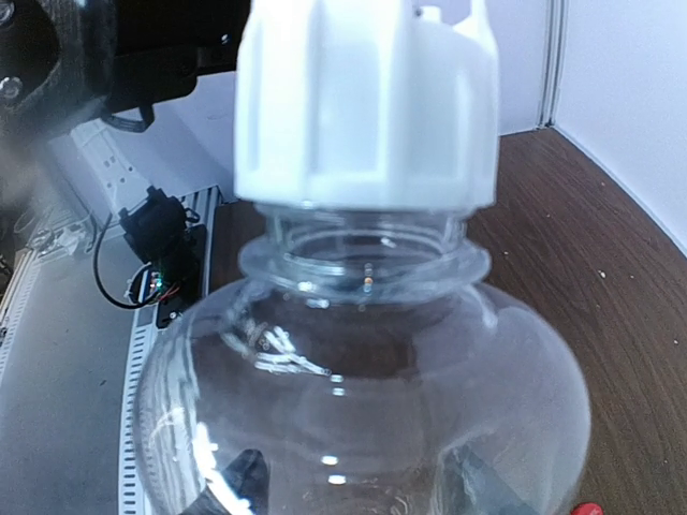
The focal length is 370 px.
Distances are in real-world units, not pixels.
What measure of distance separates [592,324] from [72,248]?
90.5 centimetres

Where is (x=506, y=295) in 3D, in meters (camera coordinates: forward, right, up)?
(0.414, 0.191, -0.049)

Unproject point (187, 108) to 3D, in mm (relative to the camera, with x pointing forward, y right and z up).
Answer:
(546, -275, 250)

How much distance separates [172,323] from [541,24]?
0.834m

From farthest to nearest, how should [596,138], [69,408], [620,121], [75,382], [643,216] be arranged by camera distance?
[596,138]
[620,121]
[643,216]
[75,382]
[69,408]

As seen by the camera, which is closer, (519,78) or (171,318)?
(171,318)

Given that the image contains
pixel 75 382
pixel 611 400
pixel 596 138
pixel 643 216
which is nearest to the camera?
pixel 611 400

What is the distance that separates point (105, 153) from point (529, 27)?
0.747 m

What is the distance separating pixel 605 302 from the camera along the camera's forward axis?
0.378 metres

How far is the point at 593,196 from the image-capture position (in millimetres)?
504

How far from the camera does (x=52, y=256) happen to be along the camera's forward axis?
622 millimetres

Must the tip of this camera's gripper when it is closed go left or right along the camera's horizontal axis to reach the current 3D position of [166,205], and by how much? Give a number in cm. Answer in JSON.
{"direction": "left", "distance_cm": 23.6}

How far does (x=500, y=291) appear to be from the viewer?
418mm

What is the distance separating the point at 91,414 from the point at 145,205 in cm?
29.3

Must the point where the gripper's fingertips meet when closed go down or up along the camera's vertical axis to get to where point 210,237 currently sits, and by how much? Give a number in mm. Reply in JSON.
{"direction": "up", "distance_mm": 84}

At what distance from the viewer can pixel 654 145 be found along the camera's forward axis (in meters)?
0.428

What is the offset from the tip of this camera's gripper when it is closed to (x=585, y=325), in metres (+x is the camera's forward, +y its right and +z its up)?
(0.273, 0.279, -0.029)

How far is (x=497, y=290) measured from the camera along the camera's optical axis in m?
0.419

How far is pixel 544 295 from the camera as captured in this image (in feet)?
1.326

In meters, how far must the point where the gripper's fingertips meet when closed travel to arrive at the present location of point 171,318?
0.442

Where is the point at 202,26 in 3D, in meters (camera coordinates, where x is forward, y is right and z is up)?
(0.113, -0.056, 0.088)

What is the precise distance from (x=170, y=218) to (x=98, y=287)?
25.2 cm

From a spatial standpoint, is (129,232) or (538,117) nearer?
(129,232)

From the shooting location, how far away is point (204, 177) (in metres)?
0.649

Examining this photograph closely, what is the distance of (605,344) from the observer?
34.2 cm

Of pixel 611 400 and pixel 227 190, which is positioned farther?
pixel 227 190

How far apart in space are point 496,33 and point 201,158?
0.598m
